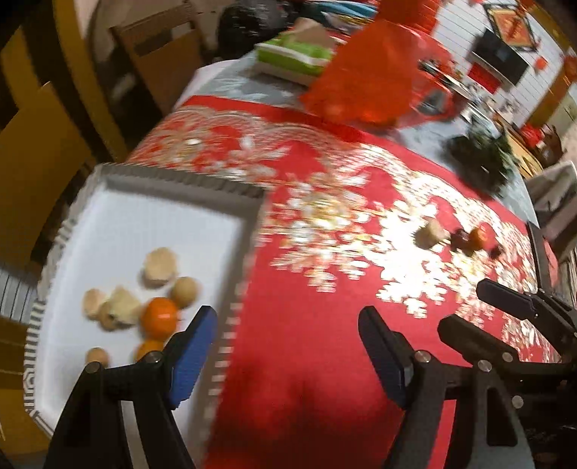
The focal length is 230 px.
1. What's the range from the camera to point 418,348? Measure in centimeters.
Close to 18.5 centimeters.
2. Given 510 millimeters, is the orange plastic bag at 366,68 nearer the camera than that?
Yes
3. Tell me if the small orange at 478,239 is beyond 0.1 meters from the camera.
Yes
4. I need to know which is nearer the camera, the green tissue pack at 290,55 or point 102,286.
Point 102,286 is closer.
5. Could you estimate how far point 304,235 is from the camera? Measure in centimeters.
I'd say 23.0 centimeters.
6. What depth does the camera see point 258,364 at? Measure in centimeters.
Point 258,364 sits about 17.0 centimeters away.
